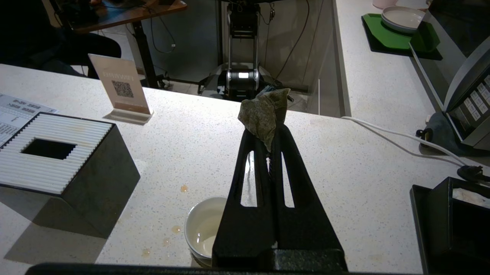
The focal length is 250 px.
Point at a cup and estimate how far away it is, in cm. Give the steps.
Pixel: (203, 220)
Edges: (194, 257), (209, 197)
Size in pixels = sqrt((209 - 194)^2 + (257 - 197)^2) = 62 px
True size ≈ 8.3 cm
Depth = focal length * true size / size in pixels = 250 * 8.3 / 62 = 33.5 cm
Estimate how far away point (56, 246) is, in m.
0.406
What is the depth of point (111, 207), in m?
0.417
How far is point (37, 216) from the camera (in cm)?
39.1
